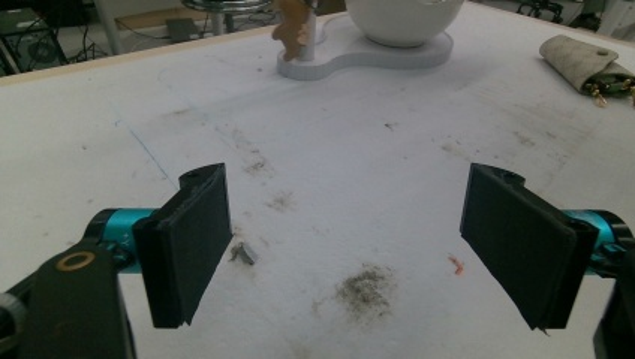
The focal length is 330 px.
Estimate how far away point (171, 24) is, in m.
2.175
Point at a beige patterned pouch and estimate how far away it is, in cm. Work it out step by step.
Location: (583, 62)
Edges: (573, 84), (608, 49)
Apparent span = √((608 - 573)² + (84 - 49)²) = 49 px
Real span ≈ 5.7 cm
Depth = focal length · real span / apparent span = 330 · 5.7 / 49 = 38.4 cm
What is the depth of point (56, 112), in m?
0.262
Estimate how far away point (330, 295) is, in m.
0.159
